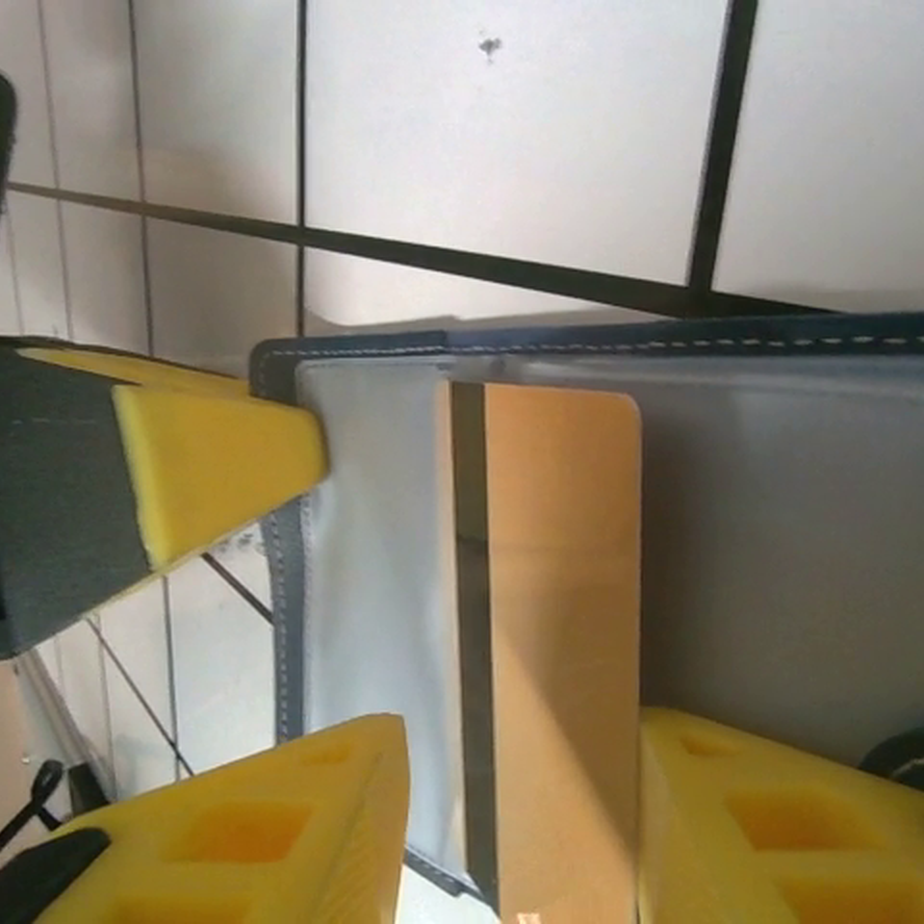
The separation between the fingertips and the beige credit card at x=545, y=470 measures 1.4 inches.
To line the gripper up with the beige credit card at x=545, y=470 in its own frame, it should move 0.1 inches right and 1.3 inches up.
